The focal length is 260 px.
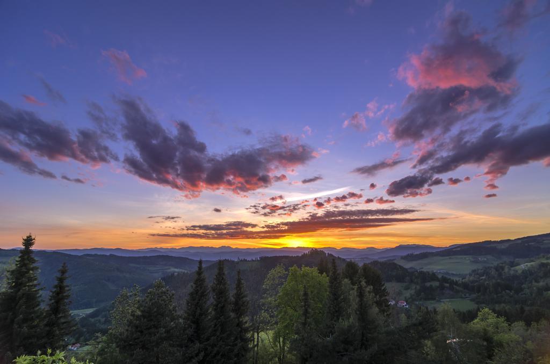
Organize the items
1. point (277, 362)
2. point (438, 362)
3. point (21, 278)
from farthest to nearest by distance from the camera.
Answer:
point (277, 362) > point (21, 278) > point (438, 362)

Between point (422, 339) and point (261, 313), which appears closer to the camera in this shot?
point (422, 339)

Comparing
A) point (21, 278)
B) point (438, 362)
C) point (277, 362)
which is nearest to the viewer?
point (438, 362)

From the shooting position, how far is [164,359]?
31.1 metres

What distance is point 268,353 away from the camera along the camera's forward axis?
180 ft

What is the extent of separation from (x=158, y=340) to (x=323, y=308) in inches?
1043

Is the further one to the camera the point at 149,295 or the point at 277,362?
the point at 277,362

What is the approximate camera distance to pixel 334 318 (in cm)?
3878

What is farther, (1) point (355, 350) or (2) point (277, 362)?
(2) point (277, 362)

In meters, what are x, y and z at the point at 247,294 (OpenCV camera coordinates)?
(-4.80, 19.93, 45.97)

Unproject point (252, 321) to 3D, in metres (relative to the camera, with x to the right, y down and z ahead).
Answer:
(-4.92, 30.14, 55.91)

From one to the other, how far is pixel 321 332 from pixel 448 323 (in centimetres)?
2771

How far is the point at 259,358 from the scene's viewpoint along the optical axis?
5225cm

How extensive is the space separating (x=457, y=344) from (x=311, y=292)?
2164 cm

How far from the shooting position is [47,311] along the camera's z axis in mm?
33406

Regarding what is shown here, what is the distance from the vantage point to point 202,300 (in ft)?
122

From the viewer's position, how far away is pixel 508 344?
34.5 m

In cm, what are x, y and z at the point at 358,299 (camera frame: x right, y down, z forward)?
(952, 1337, 2958)

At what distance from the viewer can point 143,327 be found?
103 ft

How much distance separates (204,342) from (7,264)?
104 ft

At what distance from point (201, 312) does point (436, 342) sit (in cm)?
3320

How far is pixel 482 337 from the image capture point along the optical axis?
4300cm

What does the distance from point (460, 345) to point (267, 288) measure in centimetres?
3217
